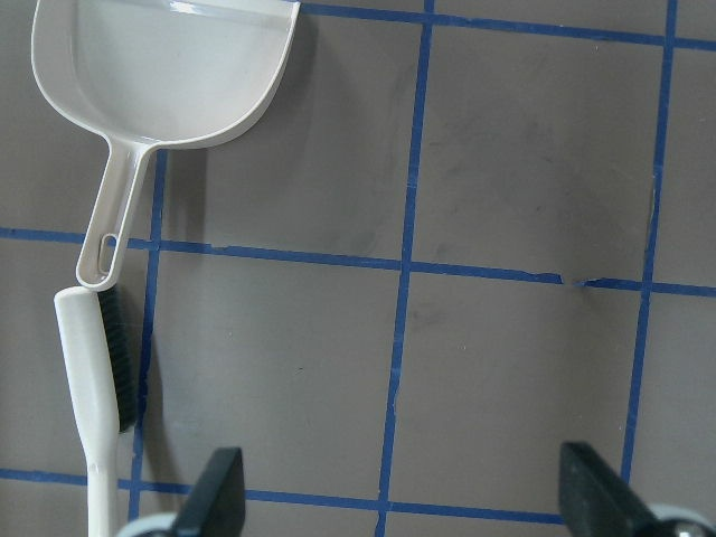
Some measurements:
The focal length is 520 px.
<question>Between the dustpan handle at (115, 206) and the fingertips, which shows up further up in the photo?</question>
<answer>the dustpan handle at (115, 206)</answer>
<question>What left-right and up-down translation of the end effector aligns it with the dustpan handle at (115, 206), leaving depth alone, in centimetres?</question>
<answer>22.8 left, 8.5 up</answer>
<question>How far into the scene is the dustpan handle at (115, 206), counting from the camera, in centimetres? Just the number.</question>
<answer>45.4</answer>
